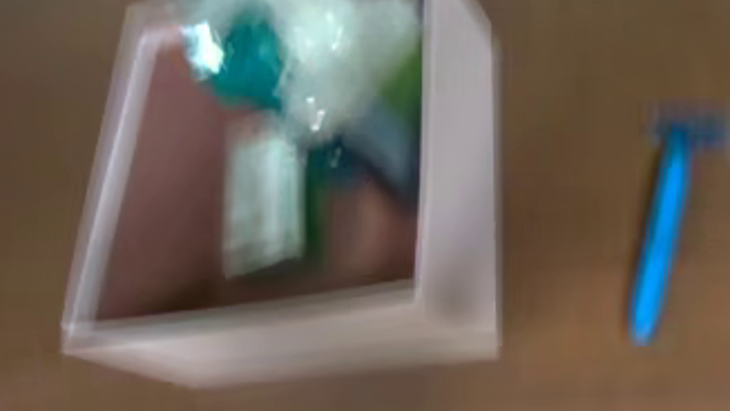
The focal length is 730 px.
**Question:** Compared with the point at (349, 278), is the point at (652, 371) closer to the camera?
a) Yes b) No
**Answer:** a) Yes

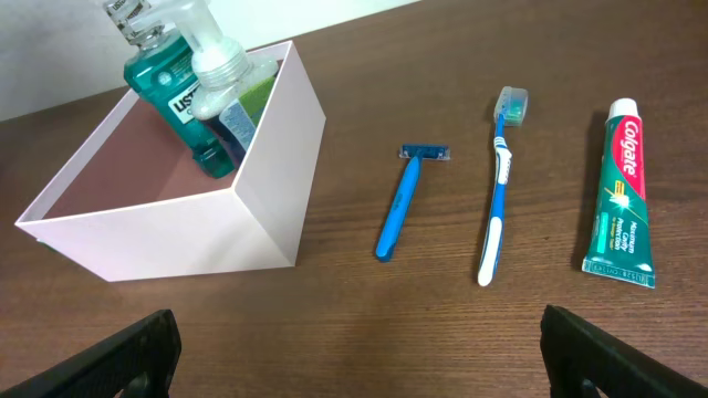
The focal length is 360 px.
**Question:** Compared with the point at (260, 208), is the point at (251, 135) closer to the camera?
a) No b) Yes
**Answer:** a) No

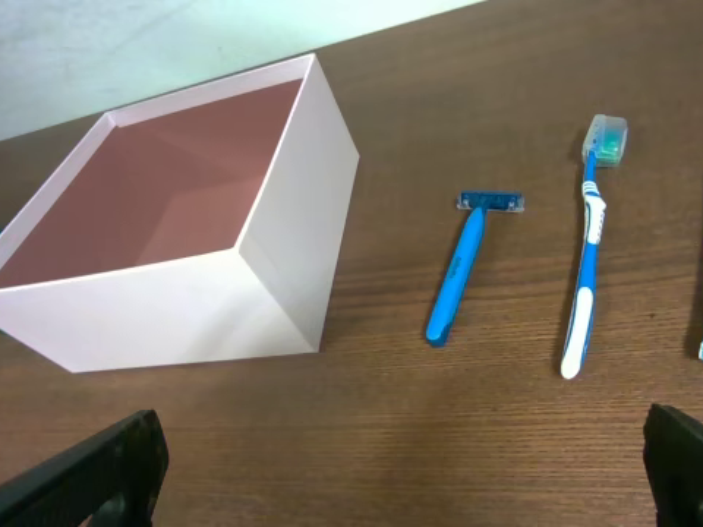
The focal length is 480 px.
**Question:** Compared with the point at (397, 385), is the point at (251, 113) closer to the camera?
a) No b) Yes
**Answer:** a) No

